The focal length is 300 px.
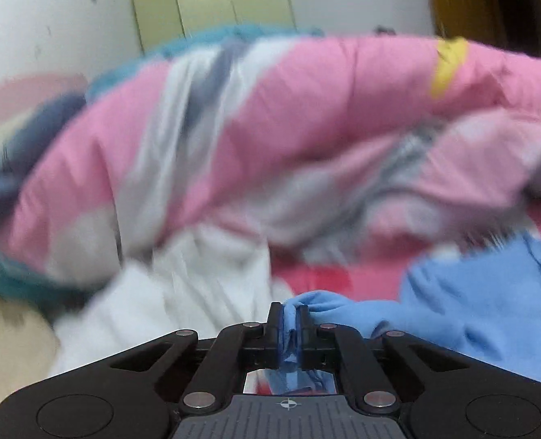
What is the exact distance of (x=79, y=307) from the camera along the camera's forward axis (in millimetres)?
383

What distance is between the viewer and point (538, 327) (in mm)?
183

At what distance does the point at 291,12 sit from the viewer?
1720mm

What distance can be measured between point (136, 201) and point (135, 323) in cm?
13.9

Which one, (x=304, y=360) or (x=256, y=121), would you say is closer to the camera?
(x=304, y=360)

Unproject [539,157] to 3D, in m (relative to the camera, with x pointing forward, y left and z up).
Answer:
(0.268, -0.338, 0.088)

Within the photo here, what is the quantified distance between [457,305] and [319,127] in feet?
0.780

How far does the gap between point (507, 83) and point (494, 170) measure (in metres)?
0.191

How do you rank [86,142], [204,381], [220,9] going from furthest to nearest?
1. [220,9]
2. [86,142]
3. [204,381]

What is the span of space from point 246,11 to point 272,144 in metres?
1.918

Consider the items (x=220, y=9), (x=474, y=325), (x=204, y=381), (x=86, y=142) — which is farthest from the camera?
(x=220, y=9)

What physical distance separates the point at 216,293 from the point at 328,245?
6.28 inches

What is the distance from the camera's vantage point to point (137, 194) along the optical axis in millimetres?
311

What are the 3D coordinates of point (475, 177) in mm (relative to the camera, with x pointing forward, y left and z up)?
(313, -252, 57)

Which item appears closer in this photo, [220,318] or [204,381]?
[204,381]

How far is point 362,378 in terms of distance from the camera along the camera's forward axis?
6.2 cm

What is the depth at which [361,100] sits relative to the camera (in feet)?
1.065

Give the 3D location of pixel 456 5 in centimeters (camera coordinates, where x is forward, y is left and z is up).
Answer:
(154.3, -135.8, 166.6)

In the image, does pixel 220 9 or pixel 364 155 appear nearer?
pixel 364 155

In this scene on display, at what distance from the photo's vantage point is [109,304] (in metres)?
0.262

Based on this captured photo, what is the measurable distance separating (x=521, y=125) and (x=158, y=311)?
48.2 cm

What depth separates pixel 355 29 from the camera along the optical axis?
1.998 metres

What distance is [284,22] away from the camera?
1743 millimetres
